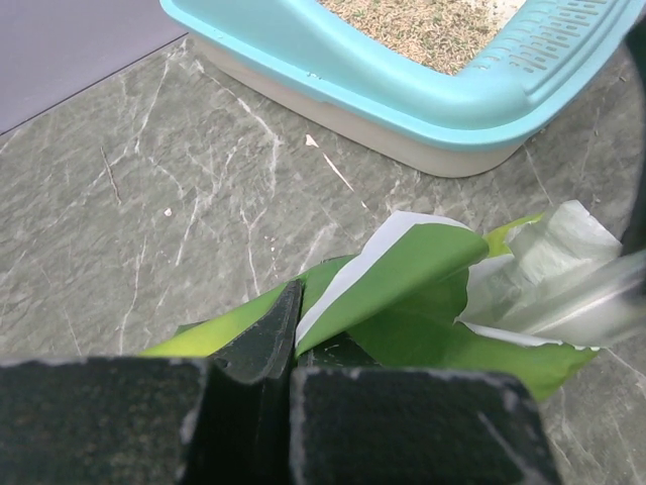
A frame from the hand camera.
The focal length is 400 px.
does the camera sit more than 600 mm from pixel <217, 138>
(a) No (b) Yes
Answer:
(a)
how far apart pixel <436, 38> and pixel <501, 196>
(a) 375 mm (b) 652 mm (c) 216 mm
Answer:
(c)
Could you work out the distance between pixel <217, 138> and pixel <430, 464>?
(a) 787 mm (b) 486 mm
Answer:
(b)
